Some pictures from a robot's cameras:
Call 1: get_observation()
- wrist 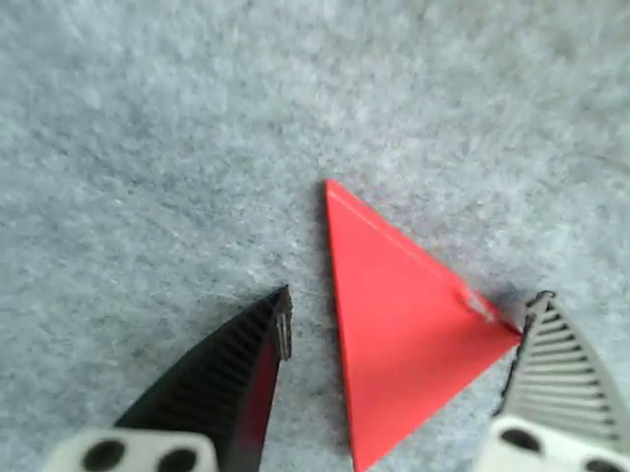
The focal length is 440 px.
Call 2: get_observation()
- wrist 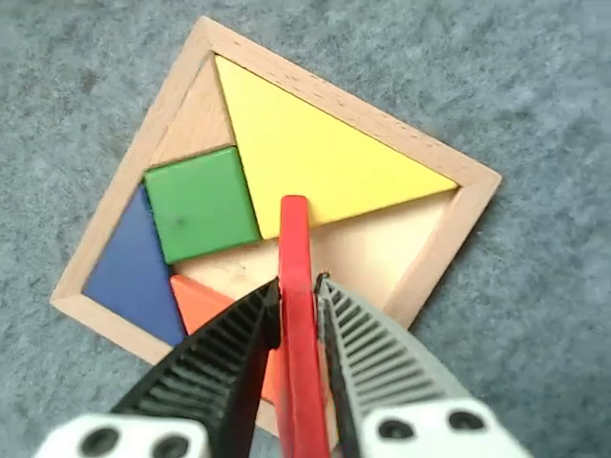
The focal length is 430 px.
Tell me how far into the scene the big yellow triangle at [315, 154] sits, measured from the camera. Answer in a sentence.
The depth is 5.8 inches.
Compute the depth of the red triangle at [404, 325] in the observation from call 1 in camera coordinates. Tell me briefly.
Roughly 4.5 inches.
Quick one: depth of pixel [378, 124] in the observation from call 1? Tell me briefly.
Looks like 4.0 inches.
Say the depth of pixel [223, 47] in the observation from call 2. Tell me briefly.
5.9 inches or so.
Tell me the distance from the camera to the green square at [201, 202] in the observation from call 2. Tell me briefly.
Looks like 6.0 inches.
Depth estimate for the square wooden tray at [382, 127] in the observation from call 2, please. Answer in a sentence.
It's about 5.7 inches away.
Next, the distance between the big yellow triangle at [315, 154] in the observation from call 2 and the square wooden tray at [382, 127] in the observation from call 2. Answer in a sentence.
They're about 1.0 inches apart.
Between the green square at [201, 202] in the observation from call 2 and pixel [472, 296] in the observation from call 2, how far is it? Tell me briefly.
Just about 4.0 inches.
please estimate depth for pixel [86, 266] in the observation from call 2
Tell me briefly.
Somewhere near 6.3 inches.
